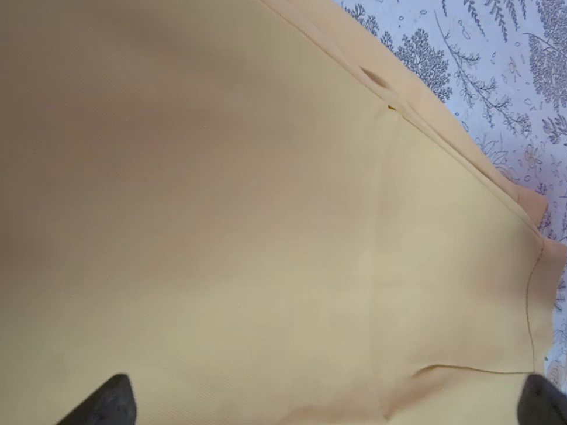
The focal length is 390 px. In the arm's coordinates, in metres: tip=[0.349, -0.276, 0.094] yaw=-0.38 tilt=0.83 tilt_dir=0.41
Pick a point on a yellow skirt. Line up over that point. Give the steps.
Yellow skirt: at (117, 164)
Where the gripper would land: (214, 315)
Error right in the image ≈ -0.036 m
Error up in the image ≈ 0.056 m
Image right, in the arm's axes = (cos(yaw), sin(yaw)) = (cos(-0.38), sin(-0.38)) = (0.929, -0.371)
Image up, in the arm's axes = (-sin(yaw), cos(yaw)) = (0.371, 0.929)
Move = error right · image right + error up · image up = -0.036 · (0.929, -0.371) + 0.056 · (0.371, 0.929) = (-0.013, 0.065) m
Goal = tip + move = (0.349, -0.276) + (-0.013, 0.065) = (0.336, -0.211) m
Distance to move = √((-0.013)² + 0.065²) = 0.066 m
Lined up before moving (within 0.02 m)? 0.066 ≥ 0.02, so no
